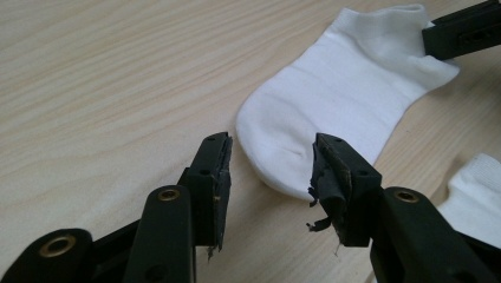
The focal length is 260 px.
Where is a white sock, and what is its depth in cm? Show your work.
Position in the image: (342, 94)
Edges: (305, 53), (385, 139)
Apparent span = sqrt((385 - 305)**2 + (139 - 53)**2) = 117 px
Actual span ~ 8.2 cm
Distance = focal length * actual span / apparent span = 260 * 8.2 / 117 = 18.2 cm
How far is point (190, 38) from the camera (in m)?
0.182
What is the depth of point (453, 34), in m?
0.166
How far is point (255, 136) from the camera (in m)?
0.138
